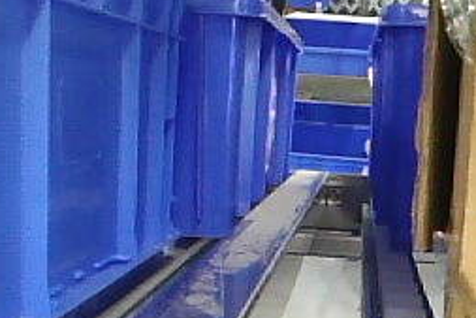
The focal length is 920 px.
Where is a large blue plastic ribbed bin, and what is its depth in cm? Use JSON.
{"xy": [396, 55], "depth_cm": 64.0}
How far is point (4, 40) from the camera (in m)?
0.322
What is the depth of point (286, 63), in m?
0.872
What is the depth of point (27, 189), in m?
0.351
